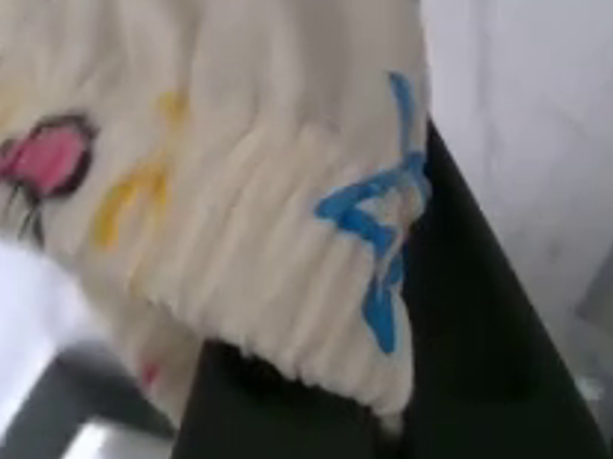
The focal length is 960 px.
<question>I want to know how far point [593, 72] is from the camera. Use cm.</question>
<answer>The camera sees point [593, 72] at a depth of 98.7 centimeters.</answer>
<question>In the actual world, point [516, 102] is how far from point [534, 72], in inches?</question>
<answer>distance from point [516, 102] to point [534, 72] is roughly 1.3 inches</answer>
